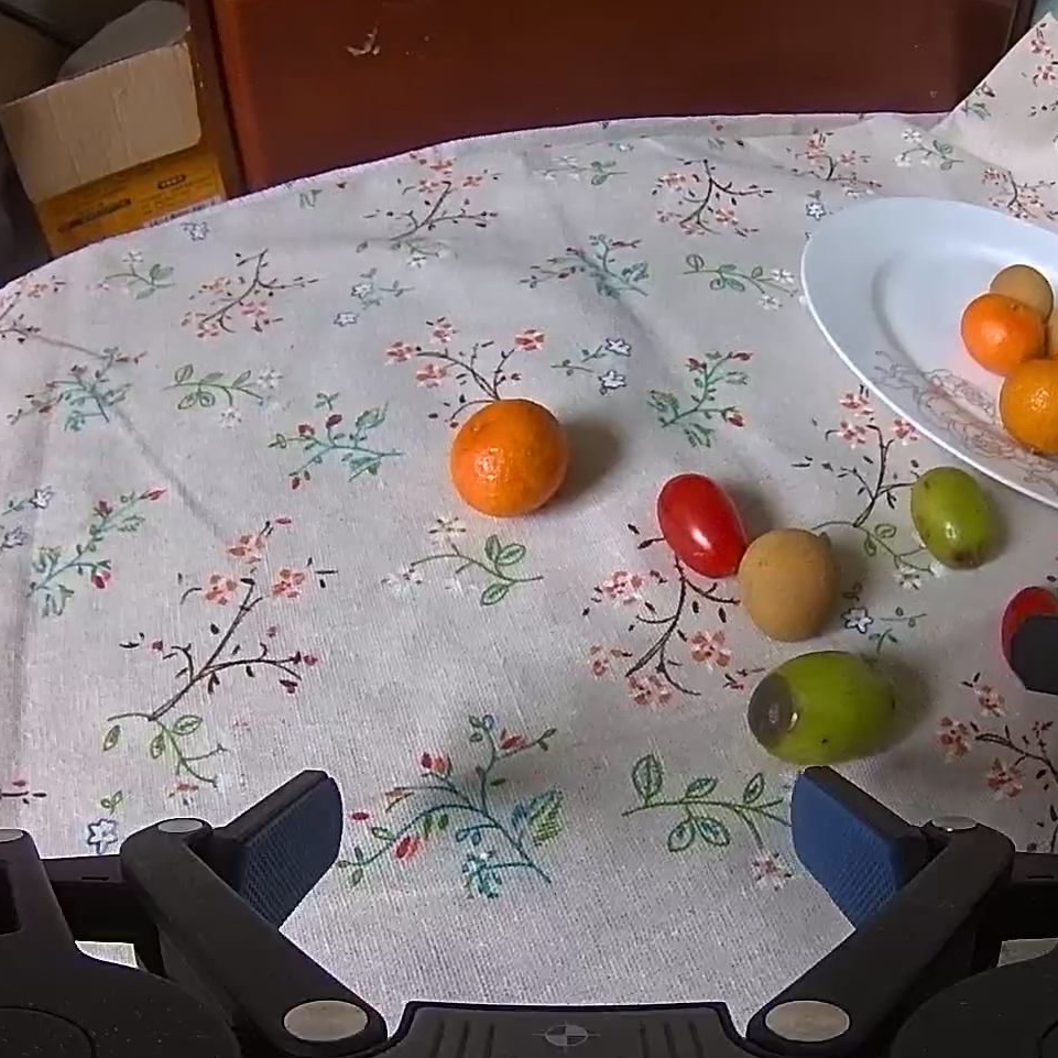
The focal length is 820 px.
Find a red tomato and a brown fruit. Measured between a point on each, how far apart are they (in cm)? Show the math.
Red tomato: pixel (700, 524), depth ≈ 21.7 cm
Brown fruit: pixel (787, 584), depth ≈ 20.0 cm
Gap in the image plane ≈ 2.5 cm
Depth gap = 21.7 − 20.0 = 1.7 cm
Total distance = √(gap in the image plane² + depth gap²) = √(2.5² + 1.7²) = 3.0 cm
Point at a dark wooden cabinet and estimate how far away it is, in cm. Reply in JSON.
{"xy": [599, 9], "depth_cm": 31.6}
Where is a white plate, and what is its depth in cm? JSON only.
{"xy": [852, 307], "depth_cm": 28.6}
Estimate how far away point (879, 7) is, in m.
0.34
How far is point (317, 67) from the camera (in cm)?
30.2
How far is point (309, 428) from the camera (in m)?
0.26
